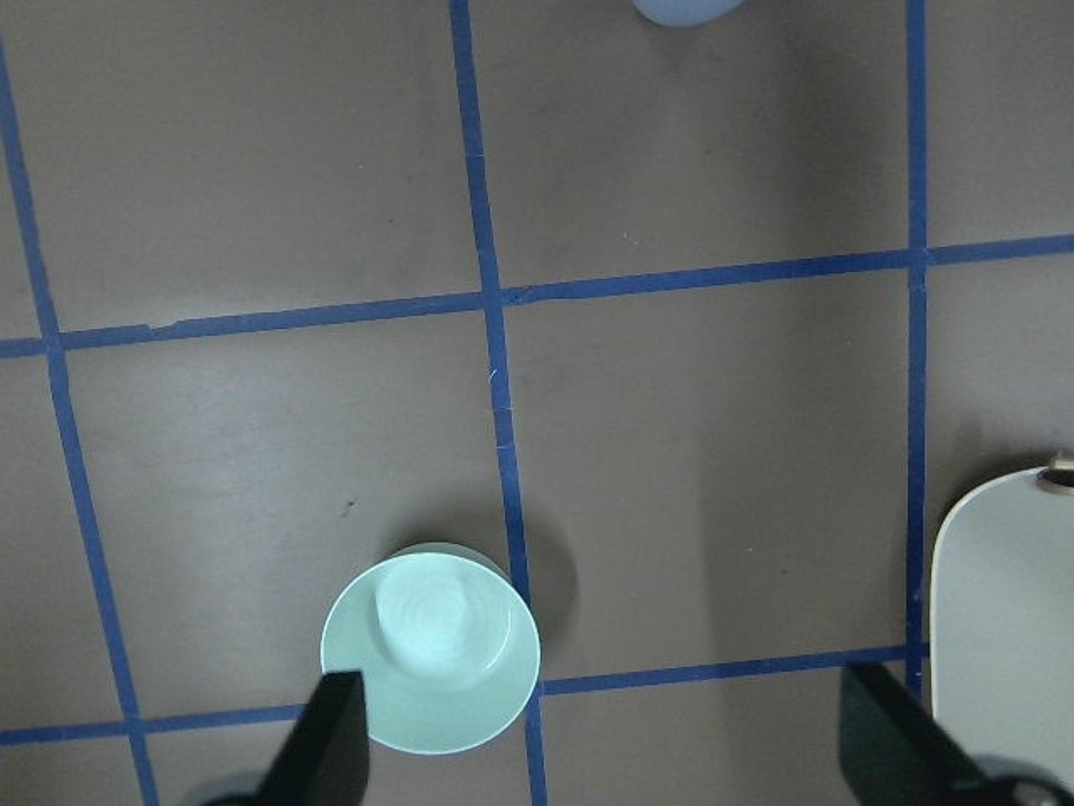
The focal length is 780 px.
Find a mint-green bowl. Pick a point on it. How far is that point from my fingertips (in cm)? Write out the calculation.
Where the fingertips would meet: pixel (599, 689), depth ≈ 16.0 cm
Mint-green bowl: pixel (433, 625), depth ≈ 46.6 cm
Ahead = object depth - fingertip depth = 46.6 - 16.0 = 30.6 cm
Right of the fingertips ≈ -7.9 cm
Down from the fingertips ≈ 7.7 cm
Straight-line distance = sqrt(ahead^2 + right^2 + down^2) = sqrt(30.6^2 + (-7.9)^2 + 7.7^2) = 32.5 cm
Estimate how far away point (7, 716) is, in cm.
47.3
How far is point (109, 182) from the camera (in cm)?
41.3
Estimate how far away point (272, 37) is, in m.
0.401
